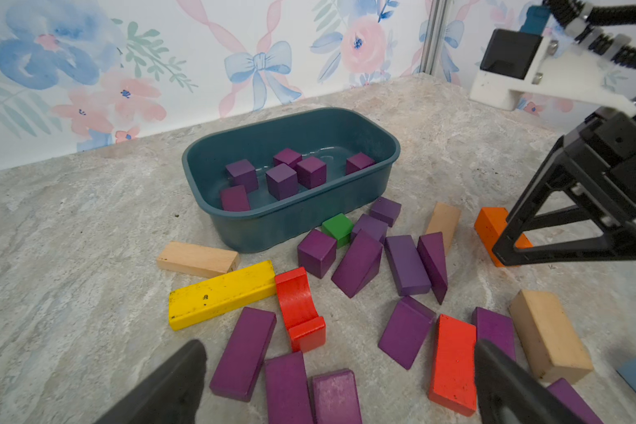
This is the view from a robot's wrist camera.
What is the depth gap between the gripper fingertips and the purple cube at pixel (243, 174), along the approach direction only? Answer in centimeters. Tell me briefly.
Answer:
Approximately 25.9 cm.
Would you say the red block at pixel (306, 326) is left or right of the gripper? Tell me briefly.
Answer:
Should be left.
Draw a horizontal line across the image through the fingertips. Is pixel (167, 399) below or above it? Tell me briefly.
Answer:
In the image, pixel (167, 399) is below the fingertips.
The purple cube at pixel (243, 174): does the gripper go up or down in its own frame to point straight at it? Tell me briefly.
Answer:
You'd move down.
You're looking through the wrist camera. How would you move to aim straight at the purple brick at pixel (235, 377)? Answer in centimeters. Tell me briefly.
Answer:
You'd go 7.6 cm left and 11.3 cm down.
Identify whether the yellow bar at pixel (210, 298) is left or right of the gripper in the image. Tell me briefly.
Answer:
That's left.
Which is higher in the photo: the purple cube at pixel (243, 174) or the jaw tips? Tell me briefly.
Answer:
The purple cube at pixel (243, 174) is higher in the photo.
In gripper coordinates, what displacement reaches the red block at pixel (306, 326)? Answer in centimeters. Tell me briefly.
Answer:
Go 2.7 cm left, 9.5 cm down and 8.5 cm forward.
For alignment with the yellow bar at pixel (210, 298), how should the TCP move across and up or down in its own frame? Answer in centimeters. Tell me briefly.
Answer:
Go 11.3 cm left and 9.9 cm down.
